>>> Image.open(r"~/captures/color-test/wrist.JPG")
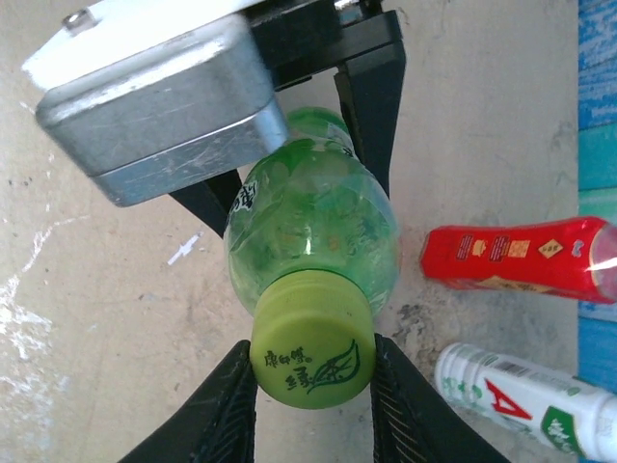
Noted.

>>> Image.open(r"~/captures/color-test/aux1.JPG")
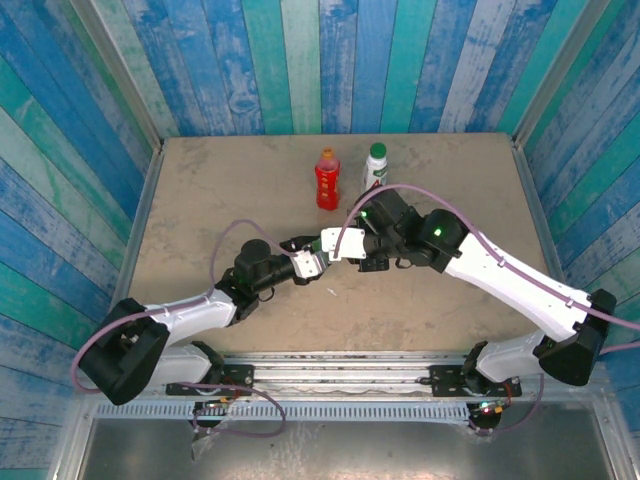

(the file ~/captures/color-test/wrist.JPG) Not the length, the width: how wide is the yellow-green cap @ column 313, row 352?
2.9cm
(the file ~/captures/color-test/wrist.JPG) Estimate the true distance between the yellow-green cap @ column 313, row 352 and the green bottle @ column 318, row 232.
3.2cm
